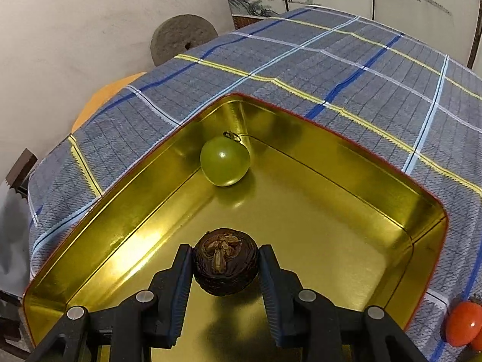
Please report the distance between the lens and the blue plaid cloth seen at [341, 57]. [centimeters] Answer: 25.2 cm
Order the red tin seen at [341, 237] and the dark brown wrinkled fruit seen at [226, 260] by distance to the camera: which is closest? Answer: the dark brown wrinkled fruit
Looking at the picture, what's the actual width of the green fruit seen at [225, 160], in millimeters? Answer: 36 mm
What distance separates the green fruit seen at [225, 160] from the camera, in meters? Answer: 0.159 m
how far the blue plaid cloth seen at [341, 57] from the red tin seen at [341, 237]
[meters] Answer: 0.250 m
